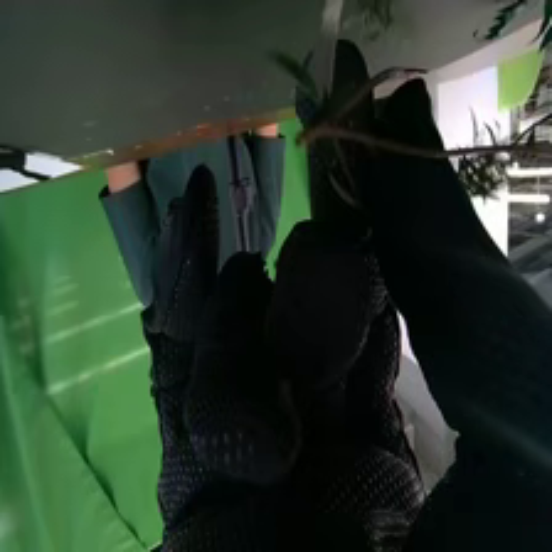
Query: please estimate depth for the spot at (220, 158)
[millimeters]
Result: 801
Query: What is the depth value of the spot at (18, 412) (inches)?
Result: 44
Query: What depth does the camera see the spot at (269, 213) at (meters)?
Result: 0.91
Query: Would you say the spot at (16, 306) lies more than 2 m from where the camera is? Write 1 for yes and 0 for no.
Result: 0
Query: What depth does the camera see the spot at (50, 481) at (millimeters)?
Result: 1201
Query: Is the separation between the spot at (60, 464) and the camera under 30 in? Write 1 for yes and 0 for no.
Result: 0
